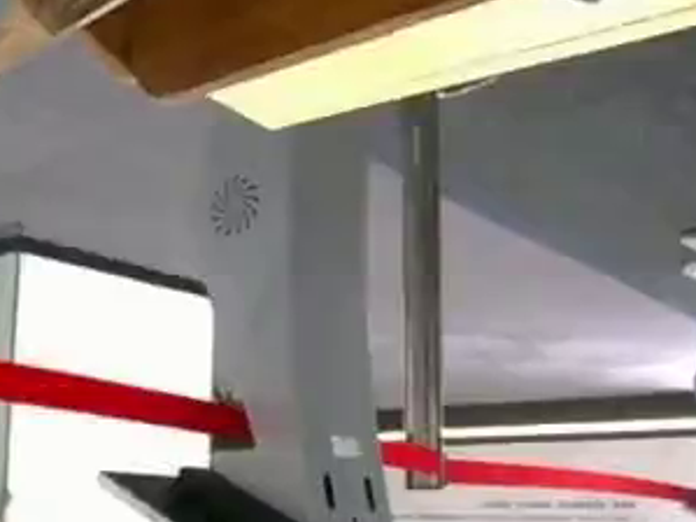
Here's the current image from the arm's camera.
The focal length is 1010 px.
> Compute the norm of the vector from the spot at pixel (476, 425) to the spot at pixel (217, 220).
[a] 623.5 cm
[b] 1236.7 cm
[a] 623.5 cm
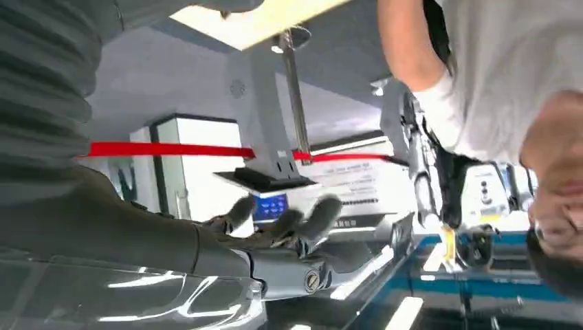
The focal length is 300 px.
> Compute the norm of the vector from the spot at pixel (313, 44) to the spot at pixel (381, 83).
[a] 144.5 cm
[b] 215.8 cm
[a] 144.5 cm
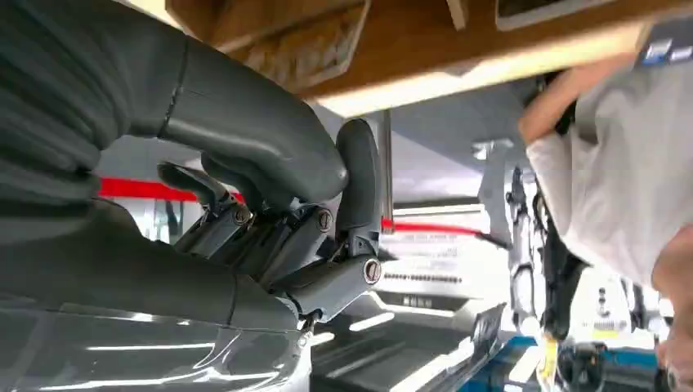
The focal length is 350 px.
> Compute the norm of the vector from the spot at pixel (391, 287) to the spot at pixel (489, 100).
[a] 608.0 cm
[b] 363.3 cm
[a] 608.0 cm
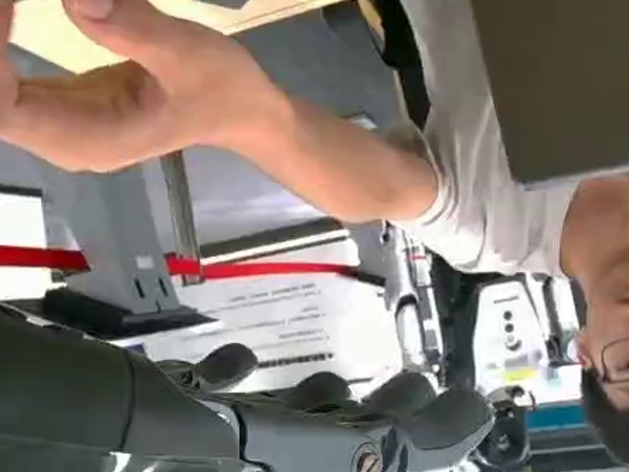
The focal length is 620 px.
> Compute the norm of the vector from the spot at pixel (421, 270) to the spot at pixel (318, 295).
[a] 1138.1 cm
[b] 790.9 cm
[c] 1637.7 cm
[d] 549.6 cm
[d] 549.6 cm
